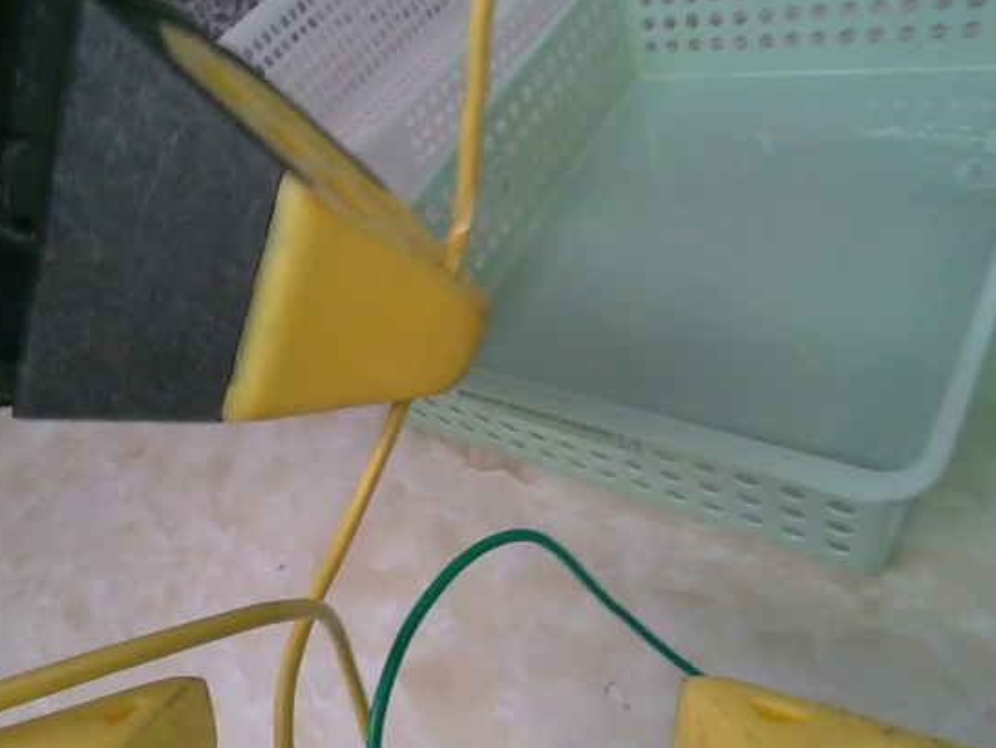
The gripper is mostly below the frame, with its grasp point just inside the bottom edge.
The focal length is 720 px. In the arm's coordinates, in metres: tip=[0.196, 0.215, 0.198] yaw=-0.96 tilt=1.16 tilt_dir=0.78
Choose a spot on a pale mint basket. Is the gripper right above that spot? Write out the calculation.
Pale mint basket: pixel (752, 214)
Going straight down, the gripper lands: below the image
Error right in the image ≈ 0.109 m
Error up in the image ≈ 0.302 m
Image right, in the arm's axes = (cos(yaw), sin(yaw)) = (cos(-0.96), sin(-0.96)) = (0.574, -0.819)
Image up, in the arm's axes = (-sin(yaw), cos(yaw)) = (0.819, 0.574)
Move = error right · image right + error up · image up = 0.109 · (0.574, -0.819) + 0.302 · (0.819, 0.574) = (0.310, 0.084) m
Goal = tip + move = (0.196, 0.215) + (0.310, 0.084) = (0.506, 0.299) m
Distance to move = √(0.310² + 0.084²) = 0.321 m
Lined up (within 0.02 m)? 0.321 ≥ 0.02, so no
